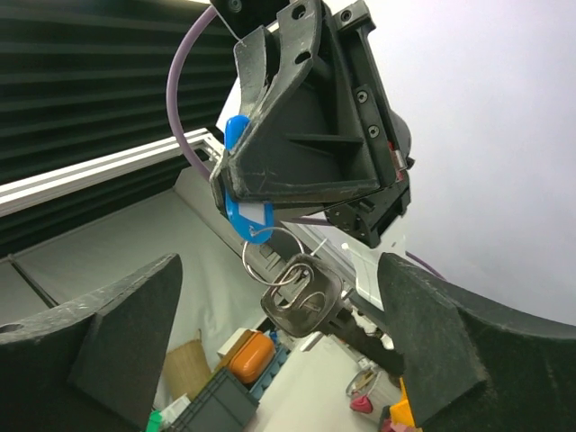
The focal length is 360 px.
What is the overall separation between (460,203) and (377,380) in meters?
2.196

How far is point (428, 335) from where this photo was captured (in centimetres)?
9.7

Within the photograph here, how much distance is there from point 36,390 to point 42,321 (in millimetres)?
20

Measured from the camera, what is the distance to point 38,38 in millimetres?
1612

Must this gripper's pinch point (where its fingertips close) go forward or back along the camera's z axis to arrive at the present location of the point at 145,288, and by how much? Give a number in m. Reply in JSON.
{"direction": "back", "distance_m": 0.041}

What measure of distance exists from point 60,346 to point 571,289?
767 millimetres

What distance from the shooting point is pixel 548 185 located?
1.843 feet

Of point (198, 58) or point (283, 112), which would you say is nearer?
point (283, 112)

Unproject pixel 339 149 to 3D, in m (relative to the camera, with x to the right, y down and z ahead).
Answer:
(0.026, -0.031, 0.169)

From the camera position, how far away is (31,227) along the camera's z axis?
262.0 cm

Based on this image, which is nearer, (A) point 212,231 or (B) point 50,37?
(B) point 50,37

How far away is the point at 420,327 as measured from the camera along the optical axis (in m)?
0.103

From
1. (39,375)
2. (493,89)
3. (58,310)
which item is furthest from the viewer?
(493,89)

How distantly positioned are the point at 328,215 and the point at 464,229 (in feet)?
1.416

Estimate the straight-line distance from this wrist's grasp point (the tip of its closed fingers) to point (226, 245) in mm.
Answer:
3471

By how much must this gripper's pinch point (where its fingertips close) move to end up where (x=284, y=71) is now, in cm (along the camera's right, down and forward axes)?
(0.2, -8.2, 0.8)

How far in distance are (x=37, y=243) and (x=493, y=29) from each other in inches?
128.07

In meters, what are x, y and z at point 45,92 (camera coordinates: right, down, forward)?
(-1.267, -0.645, 1.843)

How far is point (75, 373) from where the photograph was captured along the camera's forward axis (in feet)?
0.236

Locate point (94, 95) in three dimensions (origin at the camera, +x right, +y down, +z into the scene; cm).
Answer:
(-114.6, -70.9, 209.3)

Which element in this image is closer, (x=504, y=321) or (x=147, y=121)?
(x=504, y=321)

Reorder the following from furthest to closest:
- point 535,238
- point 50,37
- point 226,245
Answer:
point 226,245, point 50,37, point 535,238

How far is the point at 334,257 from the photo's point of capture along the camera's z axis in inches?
31.03

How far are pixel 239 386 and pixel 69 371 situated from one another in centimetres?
237.6

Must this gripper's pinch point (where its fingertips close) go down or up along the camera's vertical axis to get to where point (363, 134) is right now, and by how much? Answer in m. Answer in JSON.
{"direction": "up", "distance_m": 0.057}

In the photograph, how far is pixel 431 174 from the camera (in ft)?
2.110

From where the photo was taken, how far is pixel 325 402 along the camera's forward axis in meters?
2.575
